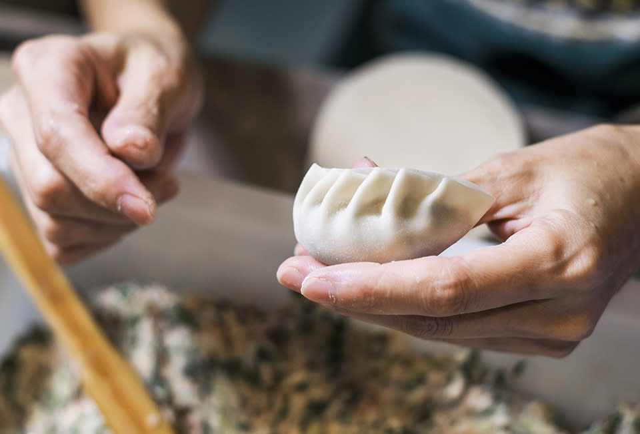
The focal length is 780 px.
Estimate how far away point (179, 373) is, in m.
0.361
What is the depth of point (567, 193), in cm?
23.3
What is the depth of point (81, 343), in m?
0.354
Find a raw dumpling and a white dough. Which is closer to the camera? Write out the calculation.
Raw dumpling: at (383, 214), depth ~ 22.6 cm
White dough: at (415, 116), depth ~ 38.4 cm
Comparison: 22.6 < 38.4
Closer to the camera: raw dumpling
